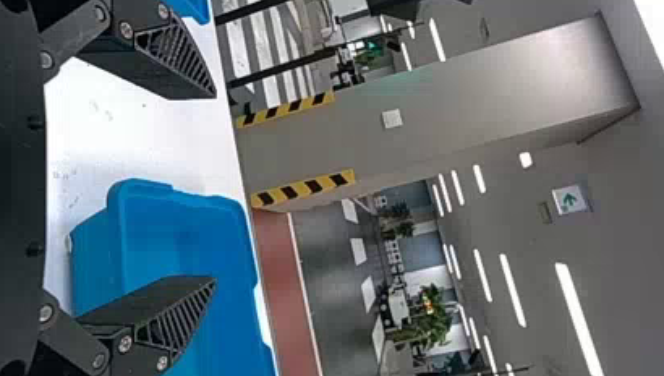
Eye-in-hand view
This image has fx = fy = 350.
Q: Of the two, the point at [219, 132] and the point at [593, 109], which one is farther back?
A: The point at [593, 109]
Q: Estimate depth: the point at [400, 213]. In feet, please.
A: Roughly 30.9 ft
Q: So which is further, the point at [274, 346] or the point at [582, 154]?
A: The point at [582, 154]
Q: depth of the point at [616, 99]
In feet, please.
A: Roughly 7.2 ft
